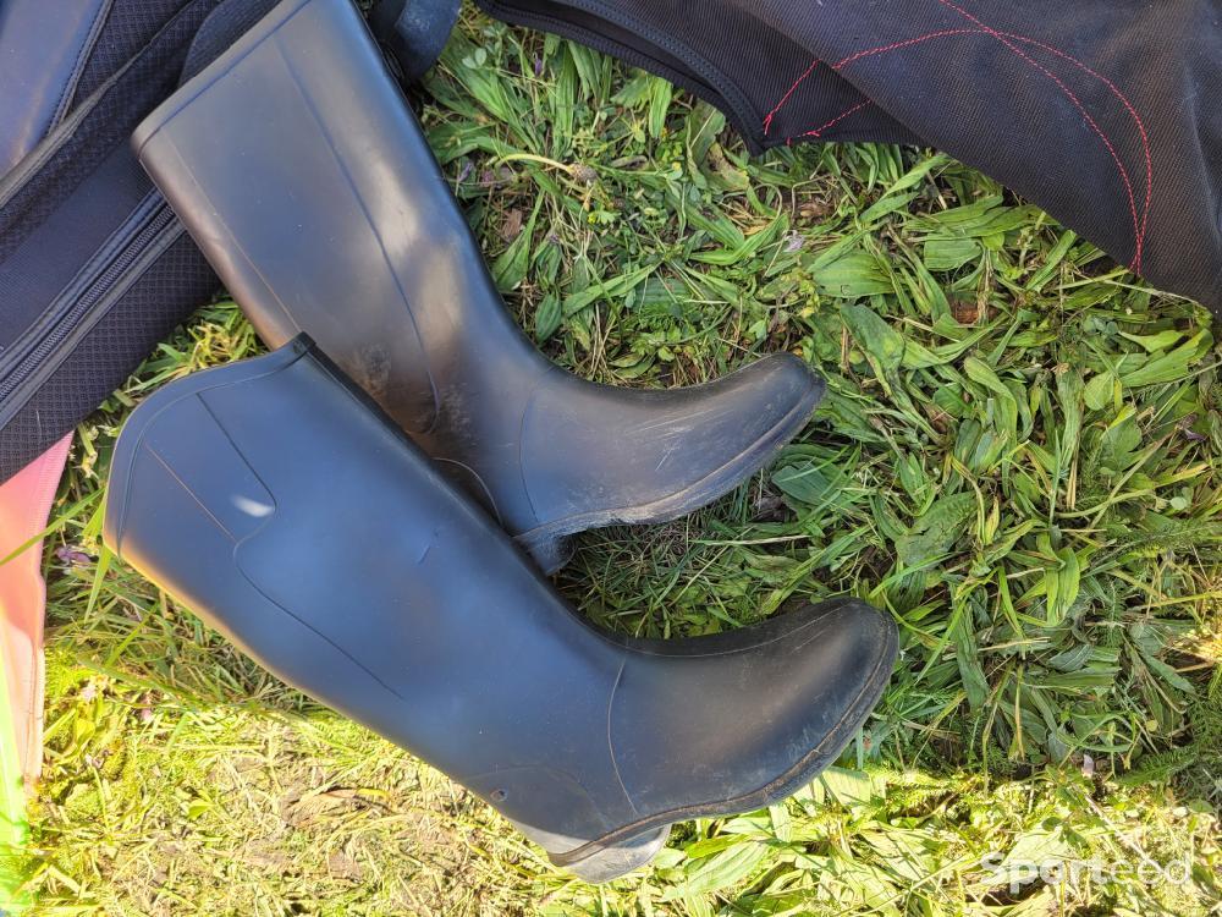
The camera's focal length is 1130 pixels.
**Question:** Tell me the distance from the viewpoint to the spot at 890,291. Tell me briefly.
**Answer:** 775 mm or so.

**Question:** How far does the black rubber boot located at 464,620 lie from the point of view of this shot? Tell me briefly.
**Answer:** The camera is 686 mm from the black rubber boot located at 464,620.

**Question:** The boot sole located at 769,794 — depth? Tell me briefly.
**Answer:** The boot sole located at 769,794 sits about 702 mm away.

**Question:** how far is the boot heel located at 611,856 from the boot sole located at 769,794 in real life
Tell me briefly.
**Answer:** Estimated: 116 mm.

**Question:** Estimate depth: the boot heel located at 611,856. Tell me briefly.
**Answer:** Roughly 737 mm.

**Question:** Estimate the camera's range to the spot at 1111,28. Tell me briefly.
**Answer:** Maybe 652 mm.

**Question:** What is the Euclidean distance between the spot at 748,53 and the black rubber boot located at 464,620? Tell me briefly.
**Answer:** About 401 mm apart.

